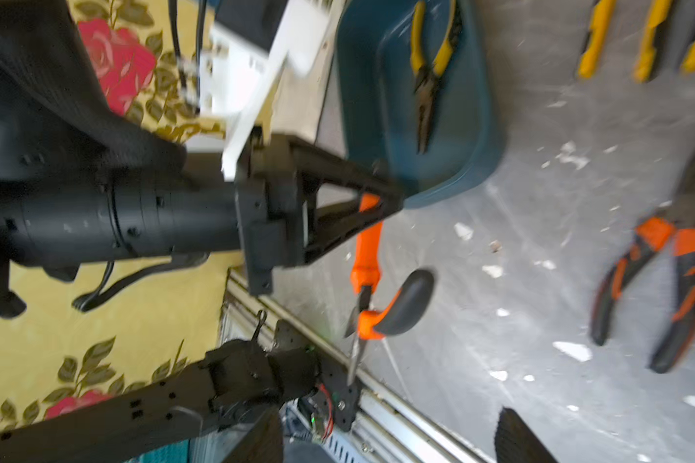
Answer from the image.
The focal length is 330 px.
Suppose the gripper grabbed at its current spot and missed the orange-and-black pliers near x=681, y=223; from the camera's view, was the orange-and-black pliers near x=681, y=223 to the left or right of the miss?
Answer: right
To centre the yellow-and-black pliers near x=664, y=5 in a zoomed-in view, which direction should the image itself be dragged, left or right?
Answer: left
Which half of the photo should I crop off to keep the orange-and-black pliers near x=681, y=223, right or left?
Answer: left
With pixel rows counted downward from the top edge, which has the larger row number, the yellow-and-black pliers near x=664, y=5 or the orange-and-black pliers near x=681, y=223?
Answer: the orange-and-black pliers
